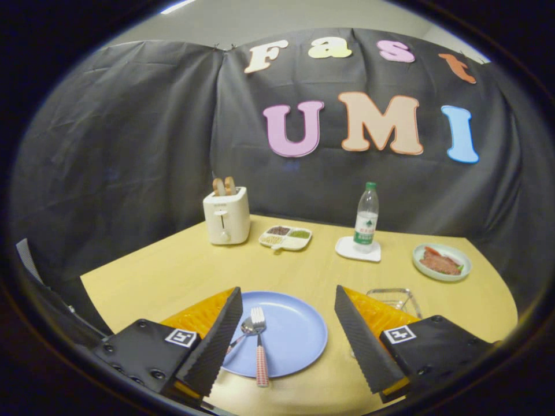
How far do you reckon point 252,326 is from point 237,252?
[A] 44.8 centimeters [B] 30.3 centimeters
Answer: [B]
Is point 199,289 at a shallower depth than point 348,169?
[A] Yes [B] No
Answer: [A]
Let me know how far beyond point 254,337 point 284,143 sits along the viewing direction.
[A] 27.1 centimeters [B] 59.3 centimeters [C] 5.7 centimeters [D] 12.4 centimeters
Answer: [B]
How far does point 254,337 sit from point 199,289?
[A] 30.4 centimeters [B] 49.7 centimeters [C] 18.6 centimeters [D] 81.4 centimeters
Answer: [C]
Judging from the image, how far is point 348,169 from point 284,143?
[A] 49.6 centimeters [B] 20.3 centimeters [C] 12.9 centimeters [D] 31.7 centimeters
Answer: [D]
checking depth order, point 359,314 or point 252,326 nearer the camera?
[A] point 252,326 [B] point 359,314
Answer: [B]
